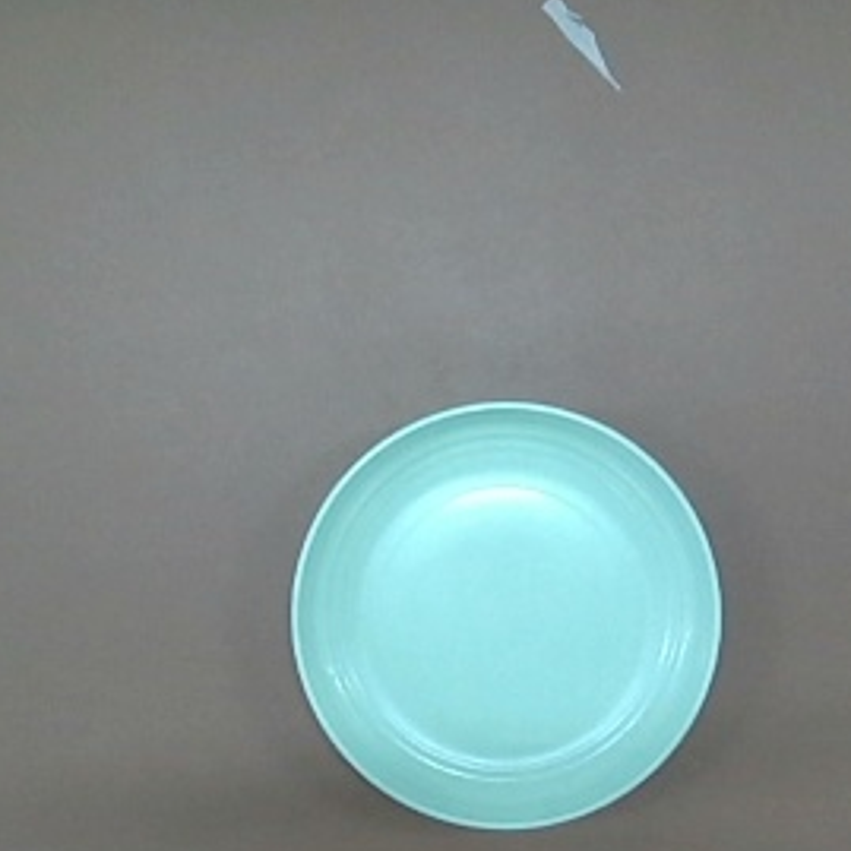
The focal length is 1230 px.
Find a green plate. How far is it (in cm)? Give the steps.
Location: (510, 618)
Edges: (292, 615), (719, 615)
Apparent size = 719 - 292 = 427 px
Physical size ≈ 19.7 cm
Depth = focal length × physical size / apparent size = 1230 × 19.7 / 427 = 56.7 cm
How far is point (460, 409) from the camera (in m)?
0.559
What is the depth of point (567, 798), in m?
0.576
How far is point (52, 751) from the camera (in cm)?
59.2
